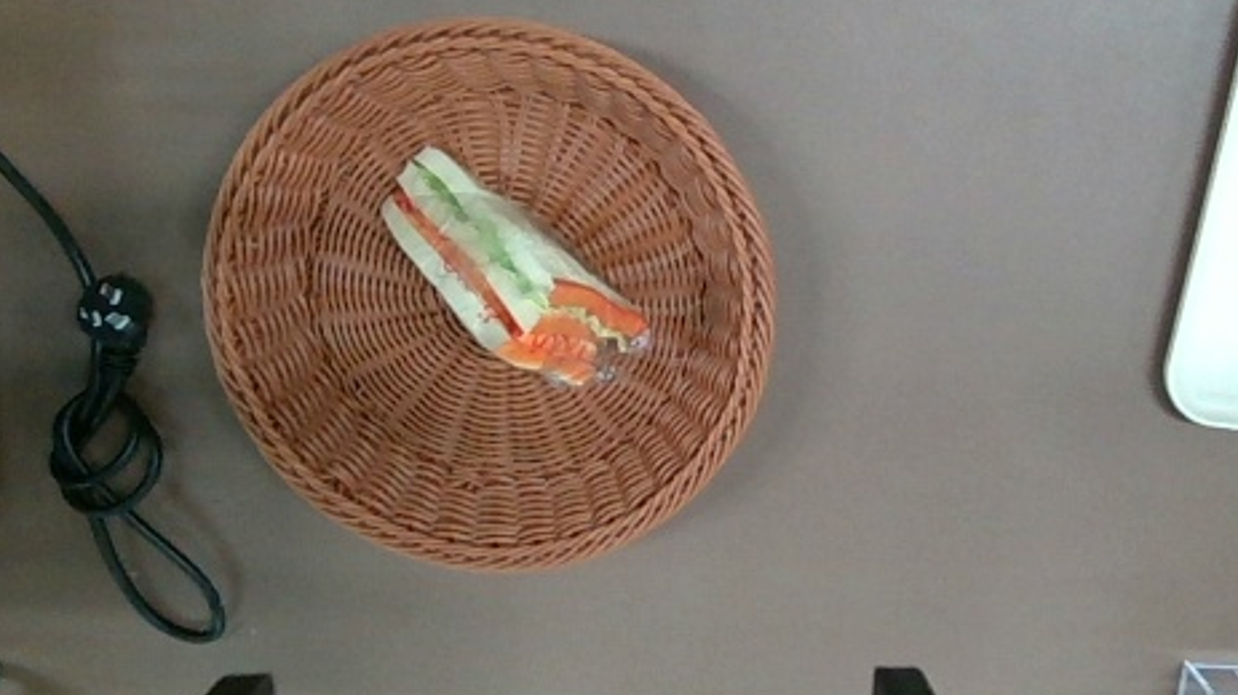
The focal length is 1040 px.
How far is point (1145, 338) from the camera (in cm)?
58.9
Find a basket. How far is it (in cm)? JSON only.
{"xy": [474, 463], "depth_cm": 56.8}
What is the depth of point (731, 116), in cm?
56.4
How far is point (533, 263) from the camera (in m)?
0.52
